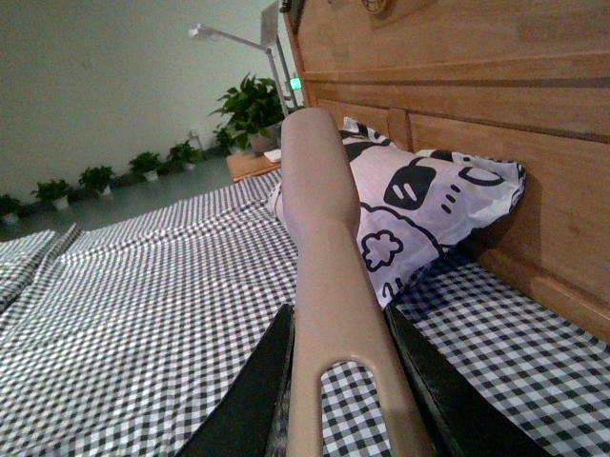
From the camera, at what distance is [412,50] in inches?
26.72

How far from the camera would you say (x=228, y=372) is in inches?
22.88

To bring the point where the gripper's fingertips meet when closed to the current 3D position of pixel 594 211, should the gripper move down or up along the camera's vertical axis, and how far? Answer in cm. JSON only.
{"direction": "up", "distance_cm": 4.6}

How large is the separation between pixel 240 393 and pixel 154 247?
115.3cm

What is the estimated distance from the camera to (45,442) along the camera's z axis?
54.8 cm

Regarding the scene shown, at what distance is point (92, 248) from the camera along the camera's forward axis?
49.96 inches

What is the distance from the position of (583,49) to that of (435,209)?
0.833 ft

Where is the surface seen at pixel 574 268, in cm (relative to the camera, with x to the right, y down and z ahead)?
(34.7, 4.7, 48.1)

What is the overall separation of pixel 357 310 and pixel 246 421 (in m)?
0.039

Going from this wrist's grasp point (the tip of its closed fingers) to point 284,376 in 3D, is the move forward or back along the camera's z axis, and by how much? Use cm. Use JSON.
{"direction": "back", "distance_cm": 2.3}

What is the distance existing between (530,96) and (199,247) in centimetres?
84.4

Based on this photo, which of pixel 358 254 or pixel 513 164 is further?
pixel 513 164

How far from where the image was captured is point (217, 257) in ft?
3.152

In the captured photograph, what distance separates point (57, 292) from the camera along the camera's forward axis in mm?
1027

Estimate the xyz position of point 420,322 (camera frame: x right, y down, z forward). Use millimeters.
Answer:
(174, 135, 564)

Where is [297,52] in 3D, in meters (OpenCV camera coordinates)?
(-0.024, -0.694, 1.460)

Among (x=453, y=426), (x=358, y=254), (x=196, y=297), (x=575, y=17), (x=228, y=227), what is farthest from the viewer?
(x=228, y=227)

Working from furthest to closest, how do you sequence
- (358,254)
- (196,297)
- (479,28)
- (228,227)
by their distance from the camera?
(228,227)
(196,297)
(479,28)
(358,254)

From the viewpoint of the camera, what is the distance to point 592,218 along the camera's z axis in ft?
1.417

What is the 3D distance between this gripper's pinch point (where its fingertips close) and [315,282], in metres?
0.010

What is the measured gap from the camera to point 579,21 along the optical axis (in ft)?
1.231

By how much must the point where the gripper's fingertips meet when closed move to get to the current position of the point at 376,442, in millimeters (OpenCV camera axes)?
(73, 210, 315)

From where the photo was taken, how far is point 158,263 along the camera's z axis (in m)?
1.025

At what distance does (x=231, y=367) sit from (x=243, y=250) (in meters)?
0.401

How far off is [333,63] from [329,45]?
0.051 metres

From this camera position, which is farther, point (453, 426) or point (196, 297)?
point (196, 297)
